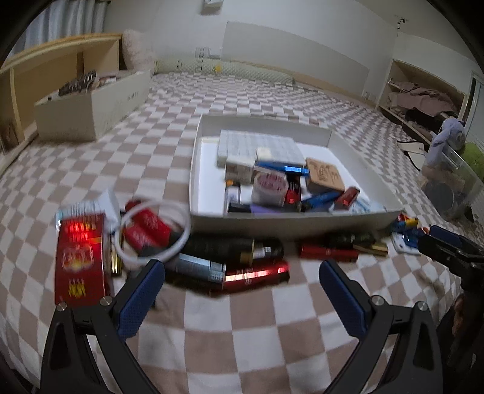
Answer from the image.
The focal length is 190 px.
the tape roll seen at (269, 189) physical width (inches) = 1.6
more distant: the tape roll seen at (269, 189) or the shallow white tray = shallow white tray
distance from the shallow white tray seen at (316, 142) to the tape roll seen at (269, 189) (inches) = 10.9
